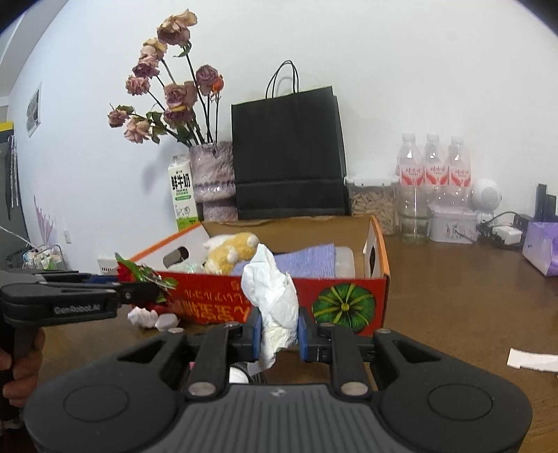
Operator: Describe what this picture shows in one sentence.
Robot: A crumpled white piece of paper or tissue is held up in front of an open box of assorted items on a brown table, with black gripper parts along the bottom of the view.
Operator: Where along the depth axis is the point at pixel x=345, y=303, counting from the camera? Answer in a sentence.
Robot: Measured from the camera, the point at pixel x=345, y=303 is 9.0 in away.
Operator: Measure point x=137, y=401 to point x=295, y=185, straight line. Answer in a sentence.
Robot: From point x=137, y=401 to point x=295, y=185 it is 21.6 in.
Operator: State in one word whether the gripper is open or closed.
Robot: Closed
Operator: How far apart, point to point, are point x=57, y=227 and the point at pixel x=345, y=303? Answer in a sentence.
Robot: The Euclidean distance from point x=57, y=227 to the point at pixel x=345, y=303 measures 74.6 in.
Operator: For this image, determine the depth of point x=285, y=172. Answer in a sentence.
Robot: Point x=285, y=172 lies at roughly 22.0 in from the camera.
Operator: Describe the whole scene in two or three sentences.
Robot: An open box with a dark red front sits on a brown tabletop and holds several items, with a crumpled white piece of paper or tissue in front of it. Behind it are a tall black panel, a vase of dusty pink flowers and some clear bottles against a pale wall. A black camera-like object is at the left edge, and black gripper parts fill the bottom of the view.
